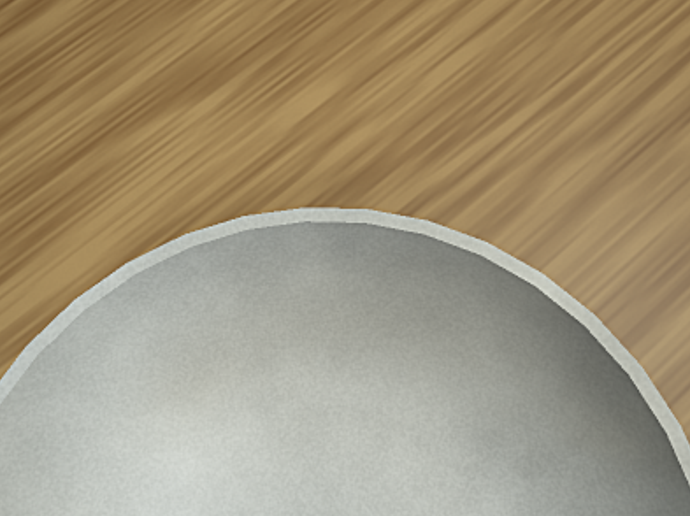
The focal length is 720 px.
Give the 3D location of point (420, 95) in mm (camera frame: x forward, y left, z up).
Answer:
(190, -20, 43)

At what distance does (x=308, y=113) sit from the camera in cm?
19.0

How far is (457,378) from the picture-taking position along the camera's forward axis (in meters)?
0.157

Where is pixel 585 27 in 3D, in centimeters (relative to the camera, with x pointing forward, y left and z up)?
(19.5, -6.5, 6.3)

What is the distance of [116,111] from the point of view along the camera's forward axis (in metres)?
0.193

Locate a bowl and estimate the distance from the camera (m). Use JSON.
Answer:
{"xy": [323, 478], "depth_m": 0.157}

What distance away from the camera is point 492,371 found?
153 mm

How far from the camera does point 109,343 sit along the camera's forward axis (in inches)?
5.83

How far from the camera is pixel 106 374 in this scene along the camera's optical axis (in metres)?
0.150

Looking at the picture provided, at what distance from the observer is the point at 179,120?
19.1 cm

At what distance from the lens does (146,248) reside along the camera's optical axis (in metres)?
0.180
